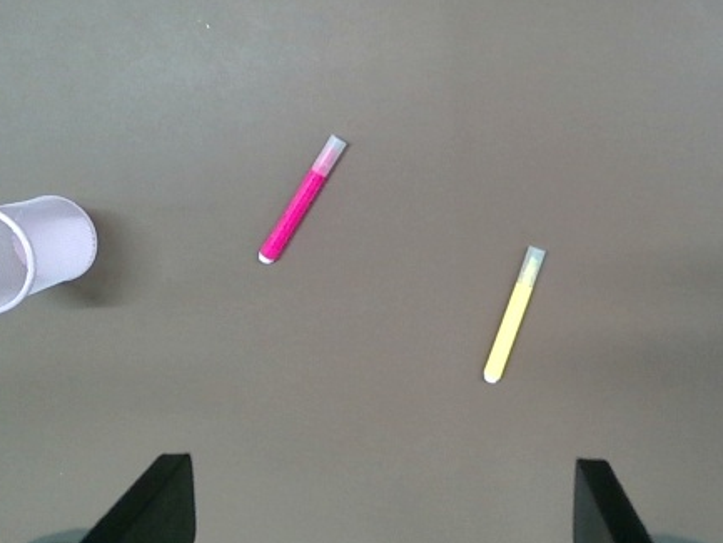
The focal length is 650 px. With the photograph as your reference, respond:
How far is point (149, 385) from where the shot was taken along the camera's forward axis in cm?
66.7

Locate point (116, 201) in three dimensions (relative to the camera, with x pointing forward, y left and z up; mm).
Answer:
(630, 228, 67)

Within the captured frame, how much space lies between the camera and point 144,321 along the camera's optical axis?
653 millimetres

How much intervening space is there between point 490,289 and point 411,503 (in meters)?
0.232

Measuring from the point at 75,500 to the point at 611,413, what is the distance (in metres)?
0.550

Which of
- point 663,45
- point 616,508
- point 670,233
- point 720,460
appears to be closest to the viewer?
point 616,508

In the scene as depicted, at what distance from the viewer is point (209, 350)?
0.649 metres

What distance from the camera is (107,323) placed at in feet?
2.164

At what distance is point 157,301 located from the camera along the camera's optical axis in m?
0.646

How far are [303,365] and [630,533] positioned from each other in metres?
0.535

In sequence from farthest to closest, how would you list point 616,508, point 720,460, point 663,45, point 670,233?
point 720,460 > point 670,233 > point 663,45 > point 616,508

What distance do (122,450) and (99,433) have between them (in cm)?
2.9

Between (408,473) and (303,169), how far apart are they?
1.023 feet

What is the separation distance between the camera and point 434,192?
57.8cm

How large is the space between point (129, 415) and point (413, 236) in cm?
33.9

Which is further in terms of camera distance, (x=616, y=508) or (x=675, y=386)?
(x=675, y=386)

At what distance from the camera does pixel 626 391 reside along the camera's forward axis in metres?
0.589

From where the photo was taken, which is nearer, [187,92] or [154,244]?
[187,92]

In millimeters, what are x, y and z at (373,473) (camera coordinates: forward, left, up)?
(650, -13, -199)

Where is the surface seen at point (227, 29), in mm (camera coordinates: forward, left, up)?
(576, 117, 215)

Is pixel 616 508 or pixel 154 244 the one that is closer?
pixel 616 508

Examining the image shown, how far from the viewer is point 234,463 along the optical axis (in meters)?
0.672

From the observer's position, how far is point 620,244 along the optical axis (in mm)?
560
